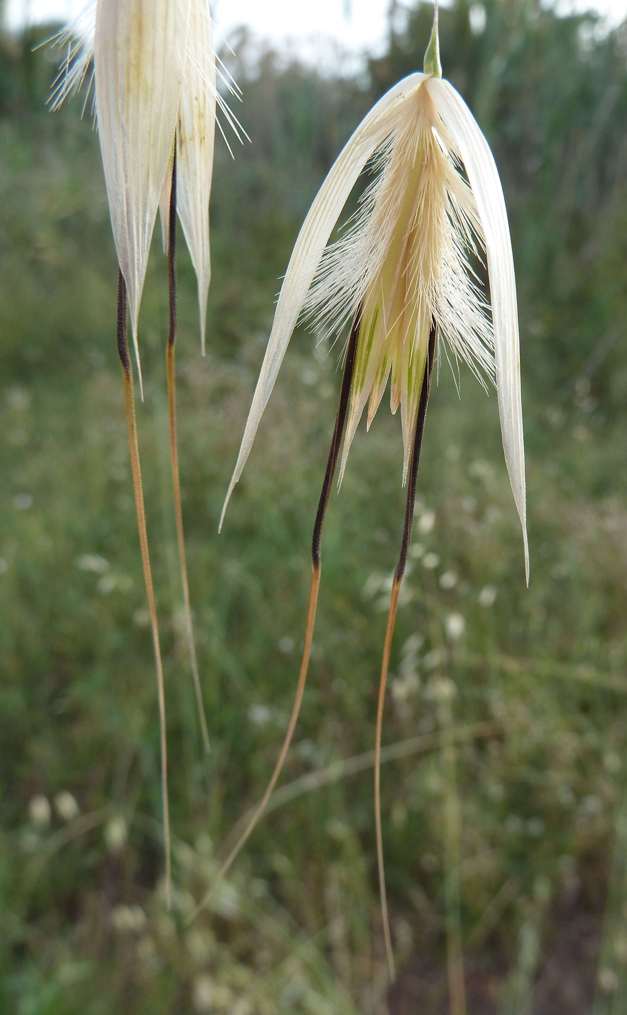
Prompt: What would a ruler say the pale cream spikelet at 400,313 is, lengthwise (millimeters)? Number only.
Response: 74

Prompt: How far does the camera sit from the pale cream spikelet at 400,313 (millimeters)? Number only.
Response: 64

